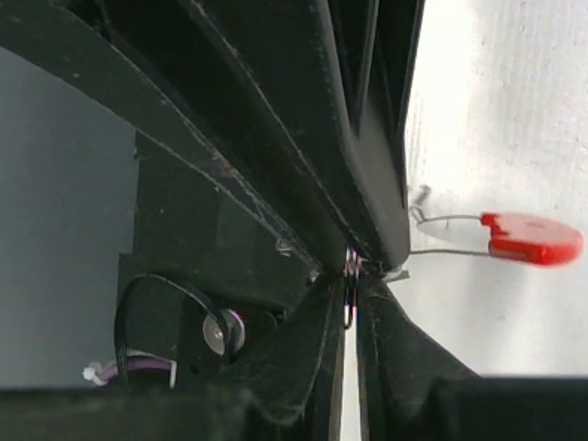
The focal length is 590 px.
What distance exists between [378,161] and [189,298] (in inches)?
11.37

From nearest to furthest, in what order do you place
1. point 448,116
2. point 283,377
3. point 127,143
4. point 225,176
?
point 283,377
point 225,176
point 448,116
point 127,143

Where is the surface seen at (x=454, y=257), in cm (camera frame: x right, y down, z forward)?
(8.9, 2.0, 31.6)

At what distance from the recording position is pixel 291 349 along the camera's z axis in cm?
9.4

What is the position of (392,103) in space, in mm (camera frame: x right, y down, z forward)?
(21, -25, 125)

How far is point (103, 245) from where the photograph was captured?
42.2cm

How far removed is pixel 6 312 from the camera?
1.544 ft

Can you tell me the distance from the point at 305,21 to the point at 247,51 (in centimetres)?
1.0

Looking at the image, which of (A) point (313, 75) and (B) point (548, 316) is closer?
(A) point (313, 75)

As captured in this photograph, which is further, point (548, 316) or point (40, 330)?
point (40, 330)

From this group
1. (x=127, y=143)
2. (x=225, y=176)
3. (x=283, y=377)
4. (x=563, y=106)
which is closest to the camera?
(x=283, y=377)

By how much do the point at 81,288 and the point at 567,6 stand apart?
363 mm

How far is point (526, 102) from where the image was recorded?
0.959ft

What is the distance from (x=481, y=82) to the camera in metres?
0.30

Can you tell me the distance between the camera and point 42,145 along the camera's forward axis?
440 mm

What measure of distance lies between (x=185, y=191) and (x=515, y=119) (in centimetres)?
21.0

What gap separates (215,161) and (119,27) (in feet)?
0.10

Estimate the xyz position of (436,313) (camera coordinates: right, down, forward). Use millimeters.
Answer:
(80, 52, 322)

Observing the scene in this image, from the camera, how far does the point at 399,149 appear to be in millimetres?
125

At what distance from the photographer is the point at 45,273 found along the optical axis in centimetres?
45.0

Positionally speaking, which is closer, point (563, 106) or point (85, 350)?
point (563, 106)

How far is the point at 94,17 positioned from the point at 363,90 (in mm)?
46

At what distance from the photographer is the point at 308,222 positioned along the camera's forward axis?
0.405 ft
